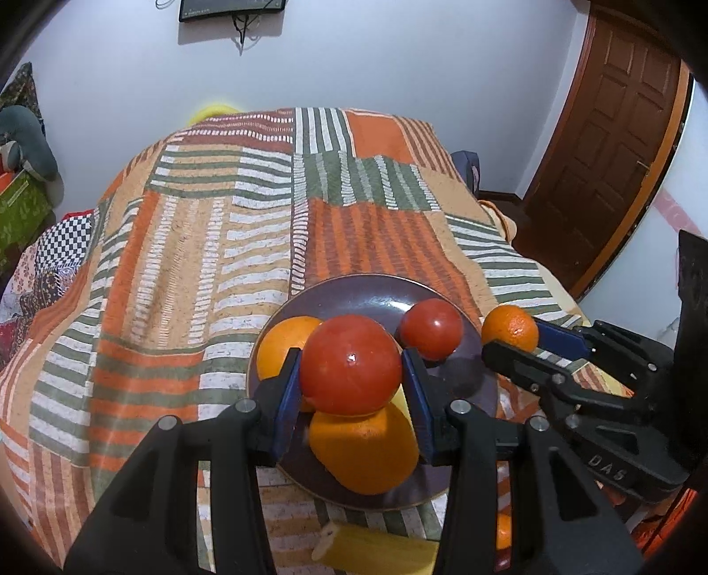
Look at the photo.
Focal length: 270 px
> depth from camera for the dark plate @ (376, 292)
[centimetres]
24.2
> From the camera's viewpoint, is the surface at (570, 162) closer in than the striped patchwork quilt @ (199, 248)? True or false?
False.
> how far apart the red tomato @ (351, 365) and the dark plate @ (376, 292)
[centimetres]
14.8
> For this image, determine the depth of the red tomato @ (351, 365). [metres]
0.097
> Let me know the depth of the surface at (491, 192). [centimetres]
180.2
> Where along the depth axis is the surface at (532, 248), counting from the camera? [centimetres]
157.3
